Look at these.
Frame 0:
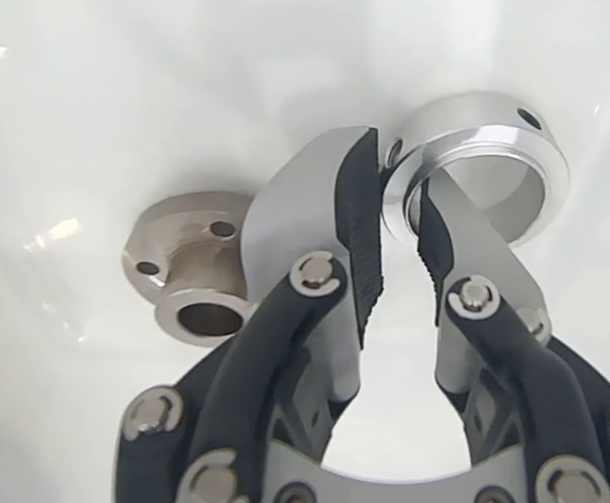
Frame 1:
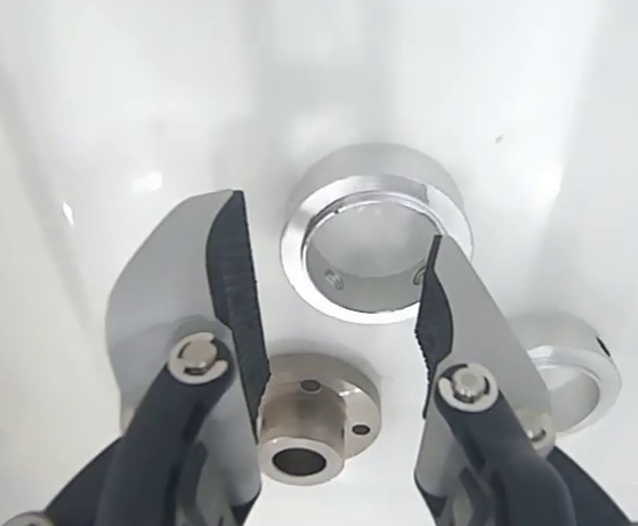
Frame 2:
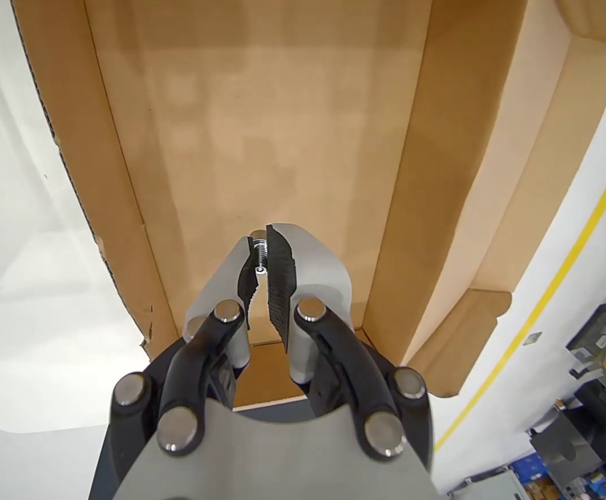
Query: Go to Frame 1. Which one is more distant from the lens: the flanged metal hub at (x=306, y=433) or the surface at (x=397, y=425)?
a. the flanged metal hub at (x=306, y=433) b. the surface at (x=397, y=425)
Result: b.
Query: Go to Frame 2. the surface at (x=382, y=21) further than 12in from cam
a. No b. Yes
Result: a.
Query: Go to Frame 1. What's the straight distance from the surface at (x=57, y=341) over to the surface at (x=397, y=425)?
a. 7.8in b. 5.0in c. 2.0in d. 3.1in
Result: b.
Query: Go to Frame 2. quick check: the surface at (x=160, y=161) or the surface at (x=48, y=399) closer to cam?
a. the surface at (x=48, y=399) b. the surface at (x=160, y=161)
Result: b.
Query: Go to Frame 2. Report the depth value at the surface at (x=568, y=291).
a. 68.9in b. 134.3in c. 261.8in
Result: a.
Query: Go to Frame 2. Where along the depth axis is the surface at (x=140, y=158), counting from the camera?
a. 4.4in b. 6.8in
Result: b.
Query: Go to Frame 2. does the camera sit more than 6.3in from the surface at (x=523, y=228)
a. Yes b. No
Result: a.
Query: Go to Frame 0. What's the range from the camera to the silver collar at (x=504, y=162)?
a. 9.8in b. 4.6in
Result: b.
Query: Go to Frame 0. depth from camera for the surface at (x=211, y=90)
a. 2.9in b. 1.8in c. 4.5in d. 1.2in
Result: c.
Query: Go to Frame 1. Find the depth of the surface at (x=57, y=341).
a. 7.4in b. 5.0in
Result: a.
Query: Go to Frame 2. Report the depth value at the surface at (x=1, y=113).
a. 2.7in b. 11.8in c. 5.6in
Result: c.
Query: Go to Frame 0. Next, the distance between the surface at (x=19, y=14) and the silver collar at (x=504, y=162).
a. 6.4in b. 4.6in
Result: b.
